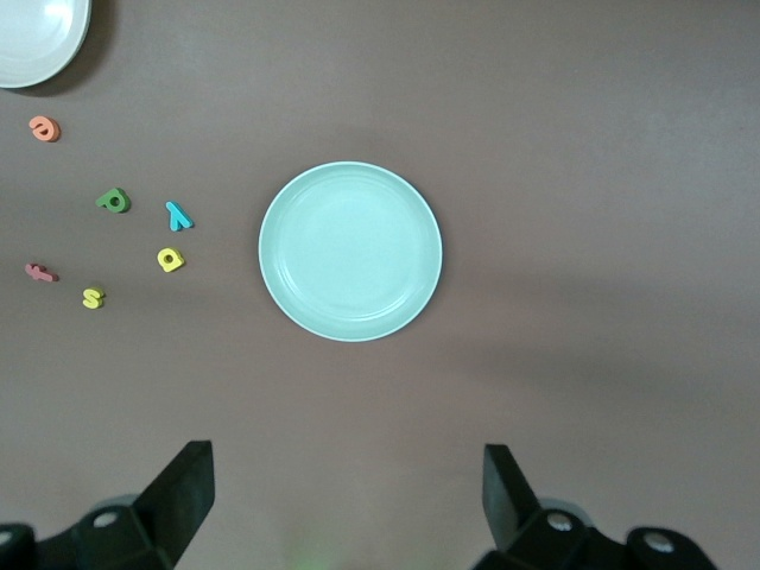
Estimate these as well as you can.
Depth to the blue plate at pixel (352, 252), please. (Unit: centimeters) About 51.9 cm.
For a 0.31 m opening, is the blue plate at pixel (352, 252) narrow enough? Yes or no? Yes.
